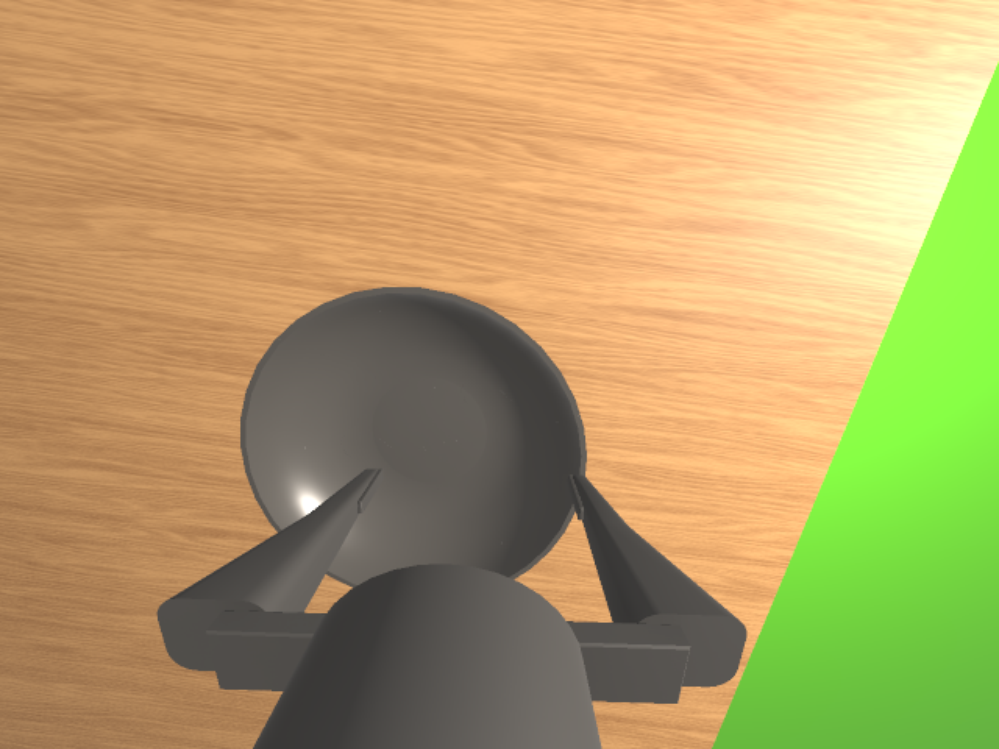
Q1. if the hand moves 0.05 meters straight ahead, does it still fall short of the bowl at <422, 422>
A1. Yep

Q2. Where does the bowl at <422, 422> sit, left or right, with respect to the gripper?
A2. left

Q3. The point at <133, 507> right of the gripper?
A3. Nope

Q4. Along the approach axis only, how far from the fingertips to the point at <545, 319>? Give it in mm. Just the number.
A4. 64

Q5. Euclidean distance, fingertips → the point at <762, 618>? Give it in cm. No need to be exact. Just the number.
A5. 26

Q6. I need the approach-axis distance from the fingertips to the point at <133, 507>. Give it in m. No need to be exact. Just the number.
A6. 0.07

